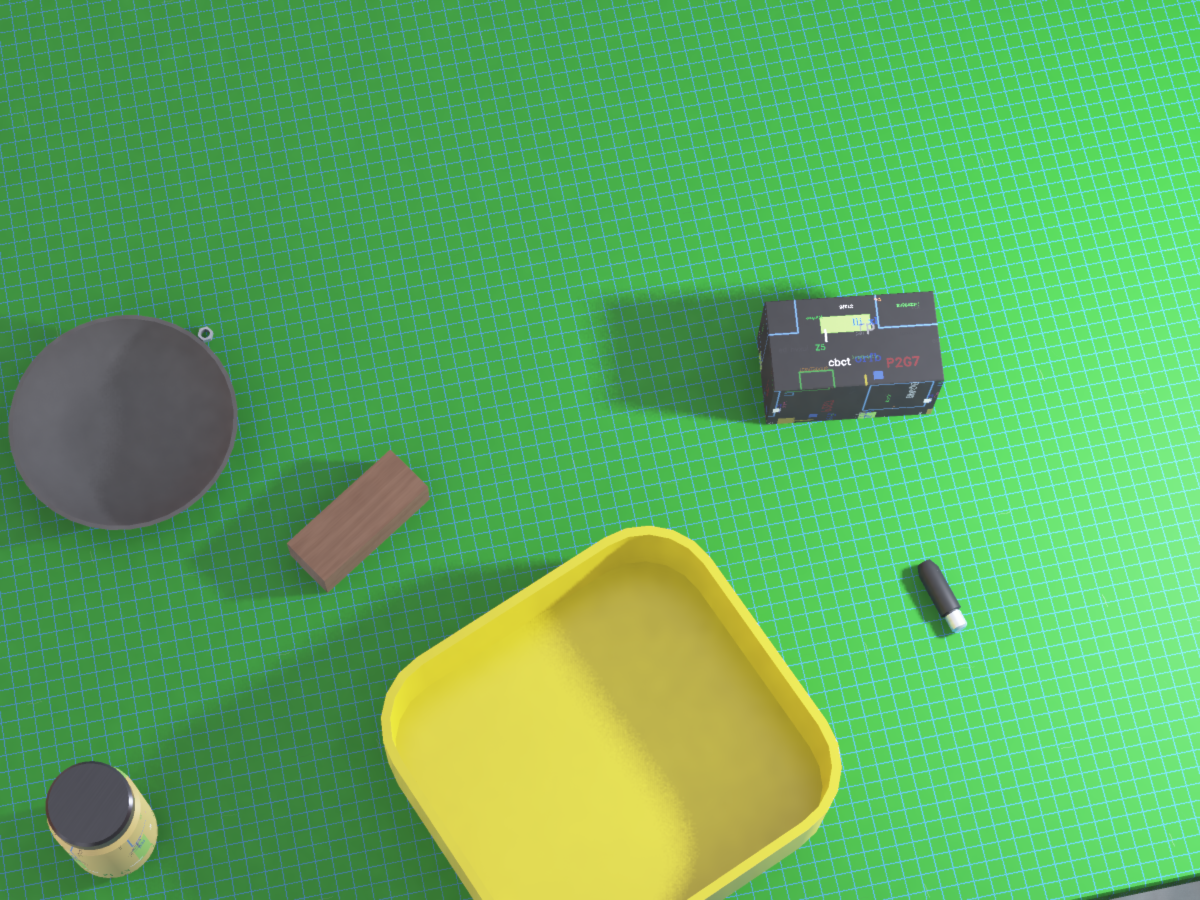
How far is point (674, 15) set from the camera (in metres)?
2.008

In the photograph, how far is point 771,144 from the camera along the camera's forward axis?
6.478 ft

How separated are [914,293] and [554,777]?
41.8 centimetres

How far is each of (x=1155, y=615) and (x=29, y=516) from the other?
79.0cm

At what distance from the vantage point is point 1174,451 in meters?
1.903

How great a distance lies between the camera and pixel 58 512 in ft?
6.011

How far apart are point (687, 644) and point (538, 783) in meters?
0.141

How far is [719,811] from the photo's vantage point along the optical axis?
1.808 metres

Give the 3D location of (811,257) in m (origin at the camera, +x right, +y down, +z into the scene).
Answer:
(0.154, -0.140, 1.946)

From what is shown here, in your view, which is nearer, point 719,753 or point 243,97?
point 719,753

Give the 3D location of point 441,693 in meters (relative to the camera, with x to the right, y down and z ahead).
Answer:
(-0.109, 0.167, 1.831)

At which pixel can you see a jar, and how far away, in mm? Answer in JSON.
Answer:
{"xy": [101, 819], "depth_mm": 1694}

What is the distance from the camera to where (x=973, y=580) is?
186.9 centimetres

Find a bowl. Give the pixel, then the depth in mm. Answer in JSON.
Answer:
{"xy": [123, 422], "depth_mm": 1889}

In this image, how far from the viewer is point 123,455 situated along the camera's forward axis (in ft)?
6.171

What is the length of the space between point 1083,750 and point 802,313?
1.171 feet

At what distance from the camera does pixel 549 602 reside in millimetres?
1837

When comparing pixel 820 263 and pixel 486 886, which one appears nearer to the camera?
pixel 486 886
